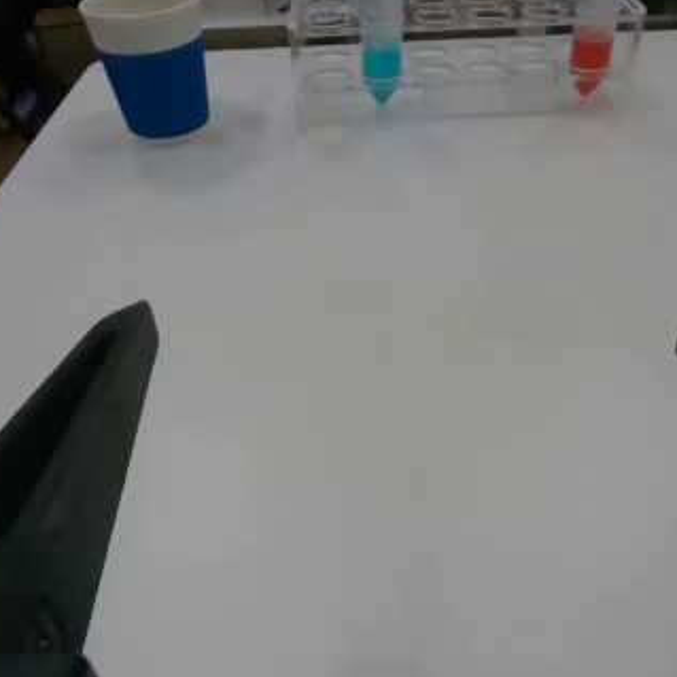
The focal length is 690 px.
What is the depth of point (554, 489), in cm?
26.4
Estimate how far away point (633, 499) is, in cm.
25.9
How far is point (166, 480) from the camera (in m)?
0.274
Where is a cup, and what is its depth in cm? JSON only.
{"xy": [151, 79], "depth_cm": 44.5}
